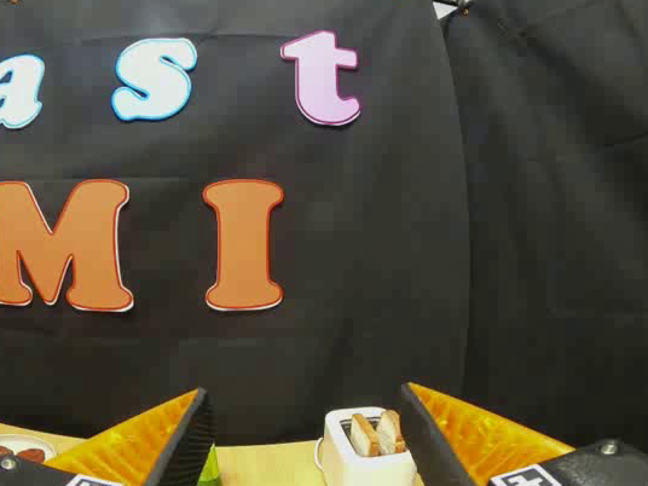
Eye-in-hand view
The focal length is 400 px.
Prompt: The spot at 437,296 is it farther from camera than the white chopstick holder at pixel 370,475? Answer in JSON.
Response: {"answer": true}

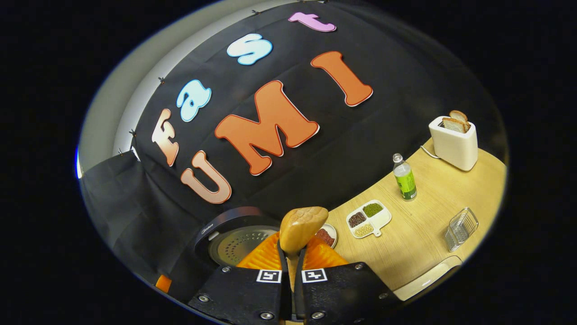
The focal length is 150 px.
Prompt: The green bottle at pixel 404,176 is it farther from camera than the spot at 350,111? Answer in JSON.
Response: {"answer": false}

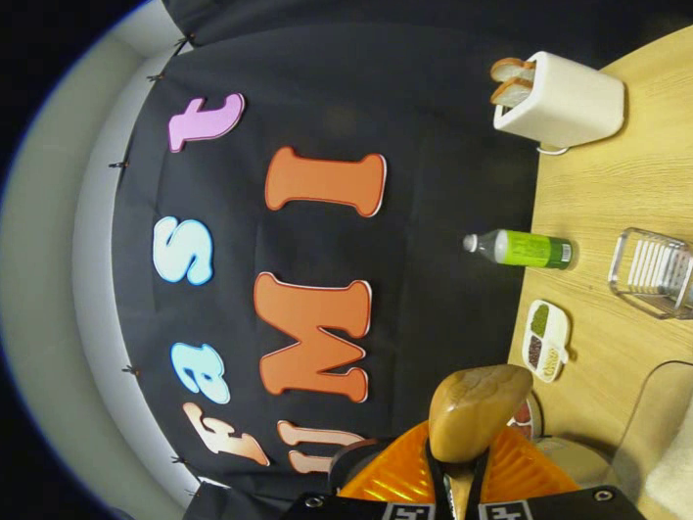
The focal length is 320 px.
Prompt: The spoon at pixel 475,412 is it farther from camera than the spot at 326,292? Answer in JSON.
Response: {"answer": false}

